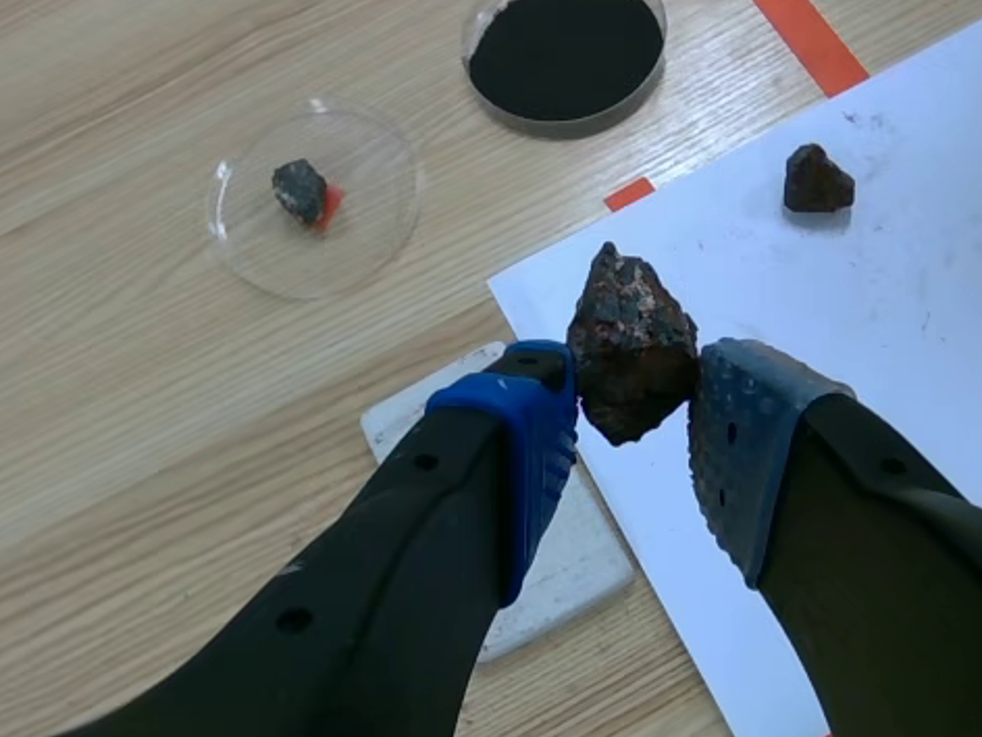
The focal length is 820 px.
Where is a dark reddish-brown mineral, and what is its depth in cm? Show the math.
Location: (818, 186)
Edges: (819, 146), (819, 211)
Apparent size = 211 − 146 = 65 px
True size ≈ 2.3 cm
Distance = focal length × true size ÷ apparent size = 820 × 2.3 ÷ 65 = 29.0 cm
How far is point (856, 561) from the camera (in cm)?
9.9
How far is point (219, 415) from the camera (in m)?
0.317
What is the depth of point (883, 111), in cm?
32.3
